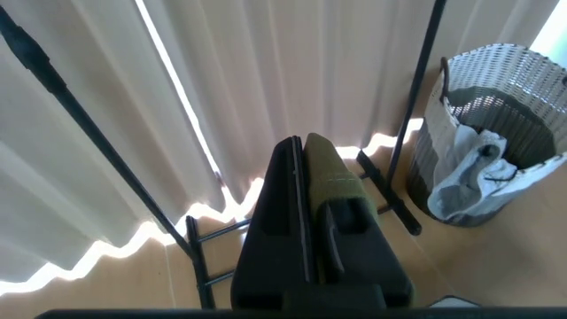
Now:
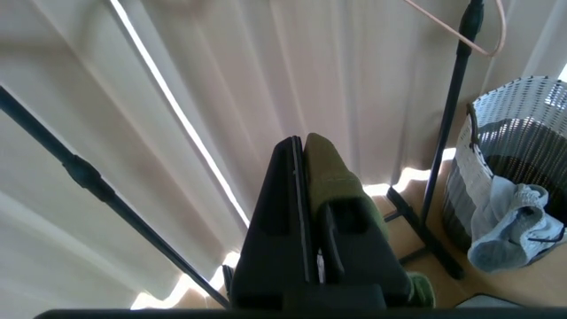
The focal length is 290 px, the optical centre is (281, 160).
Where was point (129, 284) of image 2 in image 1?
[84, 227]
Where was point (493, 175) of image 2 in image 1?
[459, 124]
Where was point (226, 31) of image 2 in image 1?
out of view
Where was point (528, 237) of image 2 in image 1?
[484, 177]
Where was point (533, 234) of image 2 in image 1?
[489, 174]
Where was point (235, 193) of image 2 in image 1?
[203, 133]
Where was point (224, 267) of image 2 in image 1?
[188, 217]
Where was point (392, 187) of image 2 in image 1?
[361, 150]
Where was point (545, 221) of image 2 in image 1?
[501, 162]
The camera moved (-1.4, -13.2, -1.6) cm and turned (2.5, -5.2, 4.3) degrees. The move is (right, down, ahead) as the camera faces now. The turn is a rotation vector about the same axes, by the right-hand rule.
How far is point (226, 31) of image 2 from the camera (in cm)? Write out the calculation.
Same point in image 1: out of view, so can't triangulate
Depth: about 57.1 cm
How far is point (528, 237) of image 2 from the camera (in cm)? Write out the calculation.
Same point in image 1: (484, 177)
Lens distortion: small
With the camera's turn undone = (484, 177) rotated by (-2.5, 5.2, -4.3) degrees = (528, 174)
Disparity in y = 174 - 237 = -63 px
Pixels from centre = 174 - 160 = 14 px
Depth = (focal length * move down - pixels from centre * move ahead) / disparity = (290 * (-13.2) - 14 * (-1.6)) / (-63) = (-3828 - (-22.4)) / (-63) = -3805.6 / (-63) = 60.4 cm
